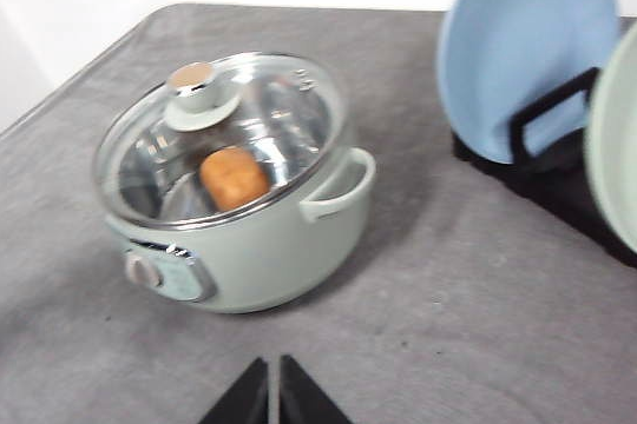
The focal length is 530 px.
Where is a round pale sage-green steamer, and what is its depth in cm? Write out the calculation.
Position in the image: (238, 260)
Endpoints: (193, 62), (282, 303)
Size in pixels = sqrt((282 - 193)**2 + (303 - 62)**2) = 257 px
Physical size ~ 22.0 cm
Depth = focal length * physical size / size in pixels = 530 * 22.0 / 257 = 45.4 cm
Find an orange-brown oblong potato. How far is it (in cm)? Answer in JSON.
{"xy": [234, 179], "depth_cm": 49.3}
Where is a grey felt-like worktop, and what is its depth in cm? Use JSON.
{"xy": [451, 355], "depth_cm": 42.4}
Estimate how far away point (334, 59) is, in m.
0.767
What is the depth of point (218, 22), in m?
0.951
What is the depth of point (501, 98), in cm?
51.2
